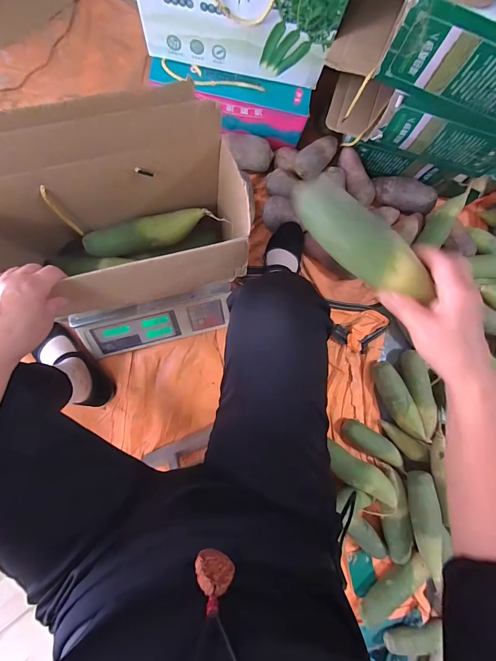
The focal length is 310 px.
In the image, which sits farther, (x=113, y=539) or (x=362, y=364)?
(x=362, y=364)

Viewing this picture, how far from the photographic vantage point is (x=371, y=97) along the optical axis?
2.215ft

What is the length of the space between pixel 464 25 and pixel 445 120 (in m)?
0.161

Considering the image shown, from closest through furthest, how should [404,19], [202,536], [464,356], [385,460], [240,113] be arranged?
[464,356] → [202,536] → [404,19] → [240,113] → [385,460]

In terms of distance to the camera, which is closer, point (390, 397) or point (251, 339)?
point (251, 339)

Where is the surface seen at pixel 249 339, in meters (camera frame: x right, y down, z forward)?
(0.001, 0.009, 0.341)

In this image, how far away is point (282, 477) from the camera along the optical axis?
35.8 cm

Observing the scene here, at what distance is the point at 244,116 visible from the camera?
68.2 cm

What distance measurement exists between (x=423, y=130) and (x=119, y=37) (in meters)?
0.763

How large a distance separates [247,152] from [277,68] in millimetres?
161

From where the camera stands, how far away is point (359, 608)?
72.4 cm

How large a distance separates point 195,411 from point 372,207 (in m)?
0.696

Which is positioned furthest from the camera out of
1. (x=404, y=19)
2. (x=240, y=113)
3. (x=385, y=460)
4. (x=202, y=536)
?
(x=385, y=460)

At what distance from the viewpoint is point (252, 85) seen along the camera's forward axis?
0.646 metres

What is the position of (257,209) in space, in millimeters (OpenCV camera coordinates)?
(23, -298, 761)

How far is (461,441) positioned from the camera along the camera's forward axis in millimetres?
288

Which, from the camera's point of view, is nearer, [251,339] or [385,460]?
[251,339]

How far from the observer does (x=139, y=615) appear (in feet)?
0.790

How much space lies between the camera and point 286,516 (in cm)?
34.4

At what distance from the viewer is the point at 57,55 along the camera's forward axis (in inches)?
29.91

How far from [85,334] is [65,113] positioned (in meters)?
0.457

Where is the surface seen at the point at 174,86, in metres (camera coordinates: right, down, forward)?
(-0.070, -0.235, 0.298)

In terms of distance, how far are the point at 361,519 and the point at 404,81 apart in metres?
0.890
